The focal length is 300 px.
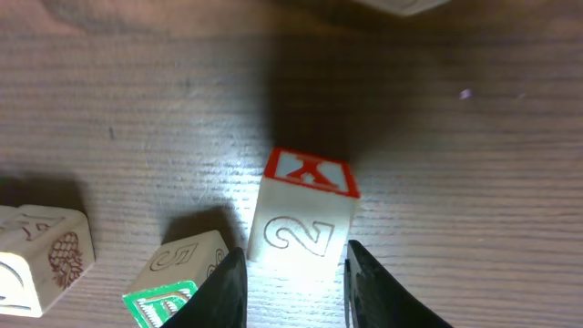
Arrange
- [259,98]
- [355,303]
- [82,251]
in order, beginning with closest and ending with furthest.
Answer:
[355,303]
[259,98]
[82,251]

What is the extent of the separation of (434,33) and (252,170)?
0.262 ft

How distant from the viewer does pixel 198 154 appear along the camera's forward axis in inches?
4.59

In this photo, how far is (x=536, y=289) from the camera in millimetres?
127

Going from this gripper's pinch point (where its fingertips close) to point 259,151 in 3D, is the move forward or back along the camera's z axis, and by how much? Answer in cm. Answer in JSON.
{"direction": "forward", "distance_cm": 2.0}

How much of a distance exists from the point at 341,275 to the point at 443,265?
4.4 centimetres

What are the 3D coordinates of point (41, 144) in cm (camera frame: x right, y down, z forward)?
(-10.1, -0.7, 12.0)

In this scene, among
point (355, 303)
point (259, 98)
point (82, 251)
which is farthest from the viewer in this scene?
point (82, 251)

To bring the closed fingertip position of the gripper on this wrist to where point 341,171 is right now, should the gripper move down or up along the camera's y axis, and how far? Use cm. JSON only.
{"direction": "up", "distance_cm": 3.2}

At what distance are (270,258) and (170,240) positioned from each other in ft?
0.206

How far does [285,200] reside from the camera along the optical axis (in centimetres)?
8.8

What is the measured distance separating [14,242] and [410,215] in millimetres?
151

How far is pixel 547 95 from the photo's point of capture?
10.0cm

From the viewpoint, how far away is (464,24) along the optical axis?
0.094 metres

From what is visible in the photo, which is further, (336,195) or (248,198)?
(248,198)

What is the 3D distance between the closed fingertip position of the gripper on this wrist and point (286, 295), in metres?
0.051

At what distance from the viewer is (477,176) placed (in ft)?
0.366

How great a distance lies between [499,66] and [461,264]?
0.081m

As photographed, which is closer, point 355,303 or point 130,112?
point 355,303

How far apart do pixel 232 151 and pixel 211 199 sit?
2.4 cm

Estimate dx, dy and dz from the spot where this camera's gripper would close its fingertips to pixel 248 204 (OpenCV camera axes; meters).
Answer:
(-0.017, -0.017, 0.028)

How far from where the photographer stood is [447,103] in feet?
0.339

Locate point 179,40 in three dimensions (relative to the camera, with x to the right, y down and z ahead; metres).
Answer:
(-0.038, -0.042, 0.102)

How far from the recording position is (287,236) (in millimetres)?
89

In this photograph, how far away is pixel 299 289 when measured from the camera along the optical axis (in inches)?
5.34

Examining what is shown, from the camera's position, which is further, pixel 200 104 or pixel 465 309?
pixel 465 309

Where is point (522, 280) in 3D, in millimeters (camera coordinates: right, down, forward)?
(100, 51, 125)
